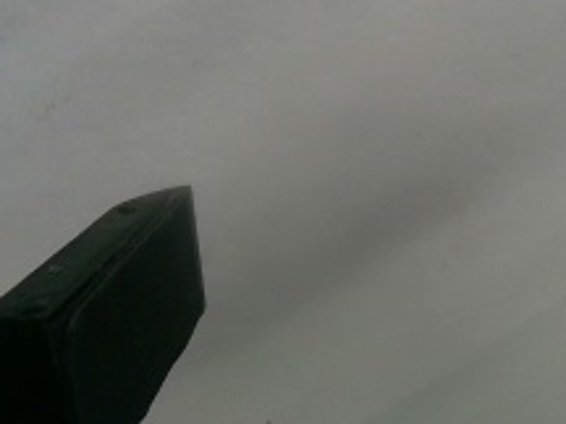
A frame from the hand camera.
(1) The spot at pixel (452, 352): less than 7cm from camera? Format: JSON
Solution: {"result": false}
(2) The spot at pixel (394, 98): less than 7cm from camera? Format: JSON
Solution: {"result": false}
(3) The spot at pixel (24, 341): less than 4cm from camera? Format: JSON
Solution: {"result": false}
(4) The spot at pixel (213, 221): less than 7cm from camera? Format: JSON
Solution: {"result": false}
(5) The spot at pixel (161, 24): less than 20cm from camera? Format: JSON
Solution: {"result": true}
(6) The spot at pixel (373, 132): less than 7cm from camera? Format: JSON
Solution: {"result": false}
